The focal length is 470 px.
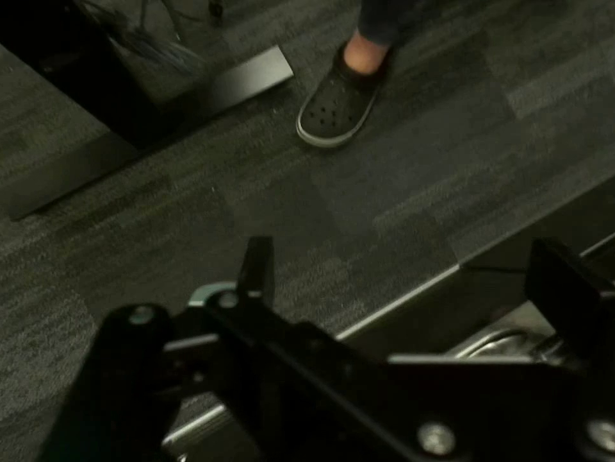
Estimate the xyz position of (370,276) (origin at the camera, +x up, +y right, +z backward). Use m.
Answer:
(-0.094, 0.132, -0.976)

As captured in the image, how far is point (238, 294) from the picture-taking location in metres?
0.117

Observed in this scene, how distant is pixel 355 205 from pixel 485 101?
1.192ft

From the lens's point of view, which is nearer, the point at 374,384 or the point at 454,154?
the point at 374,384

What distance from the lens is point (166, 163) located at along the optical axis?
991 millimetres

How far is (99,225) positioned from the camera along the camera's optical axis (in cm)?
98.0

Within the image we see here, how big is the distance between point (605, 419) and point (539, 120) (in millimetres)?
1079

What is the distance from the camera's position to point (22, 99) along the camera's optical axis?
0.996 metres

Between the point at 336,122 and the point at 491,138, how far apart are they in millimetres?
347

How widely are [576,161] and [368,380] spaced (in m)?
1.102

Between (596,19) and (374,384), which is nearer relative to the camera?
(374,384)

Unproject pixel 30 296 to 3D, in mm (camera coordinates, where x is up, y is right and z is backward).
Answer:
(-134, -562, -968)

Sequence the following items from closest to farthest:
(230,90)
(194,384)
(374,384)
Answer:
(374,384)
(194,384)
(230,90)

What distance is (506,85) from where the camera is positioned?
1012 millimetres

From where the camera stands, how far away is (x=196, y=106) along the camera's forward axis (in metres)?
0.929

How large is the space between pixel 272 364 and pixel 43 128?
3.545ft

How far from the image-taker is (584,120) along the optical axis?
1.014 meters

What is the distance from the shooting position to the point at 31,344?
0.964m

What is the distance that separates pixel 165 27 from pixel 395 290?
720mm

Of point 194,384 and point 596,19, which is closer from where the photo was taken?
point 194,384

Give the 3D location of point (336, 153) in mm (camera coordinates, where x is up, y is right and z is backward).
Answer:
(163, 62, -991)

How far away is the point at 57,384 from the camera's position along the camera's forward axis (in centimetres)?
96.3

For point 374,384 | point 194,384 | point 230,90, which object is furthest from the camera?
point 230,90
